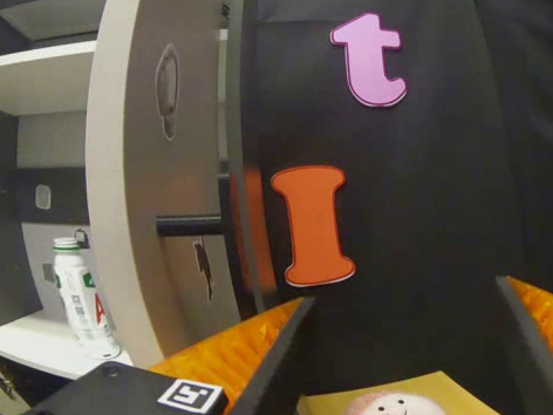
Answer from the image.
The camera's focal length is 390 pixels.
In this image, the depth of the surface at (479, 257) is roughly eighty centimetres.
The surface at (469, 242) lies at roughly eighty centimetres from the camera.
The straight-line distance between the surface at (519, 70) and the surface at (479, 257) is fifty-six centimetres.
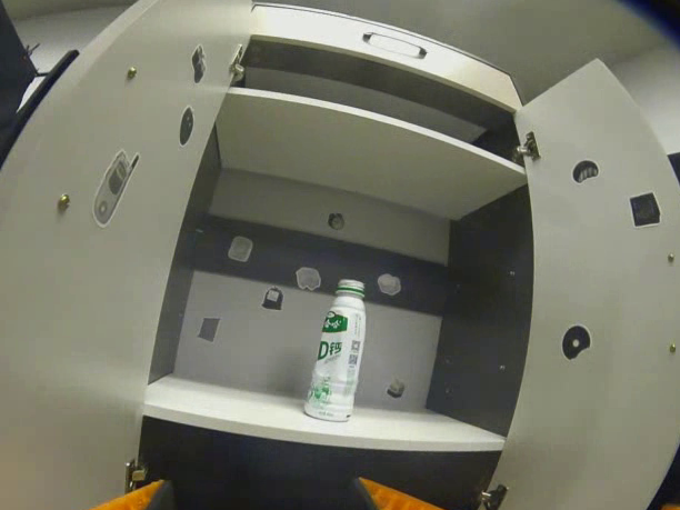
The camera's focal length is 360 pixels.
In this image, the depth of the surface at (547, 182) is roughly forty-seven centimetres.
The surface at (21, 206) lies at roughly nine centimetres from the camera.
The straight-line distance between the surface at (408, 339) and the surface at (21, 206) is sixty-seven centimetres.
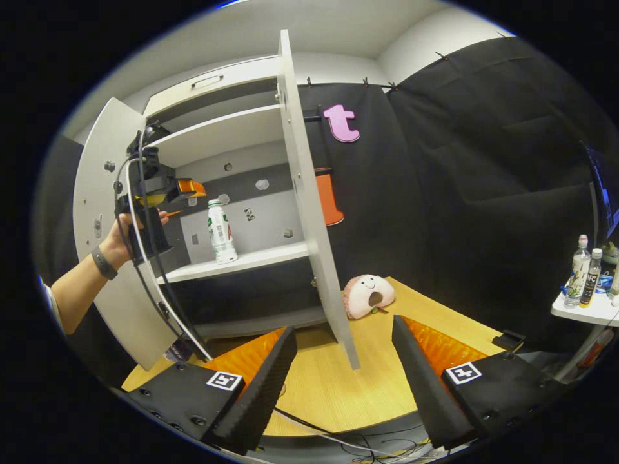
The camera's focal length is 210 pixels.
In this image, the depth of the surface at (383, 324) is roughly sixty centimetres.
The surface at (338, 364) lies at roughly forty-five centimetres from the camera.
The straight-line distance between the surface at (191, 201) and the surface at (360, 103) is one hundred six centimetres.
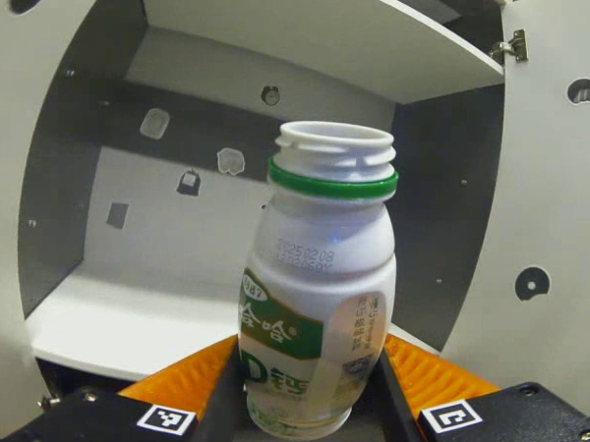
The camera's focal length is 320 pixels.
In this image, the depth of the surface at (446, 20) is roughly forty-one centimetres.
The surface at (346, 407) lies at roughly twelve centimetres from the camera.
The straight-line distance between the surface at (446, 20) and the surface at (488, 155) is thirty-two centimetres.
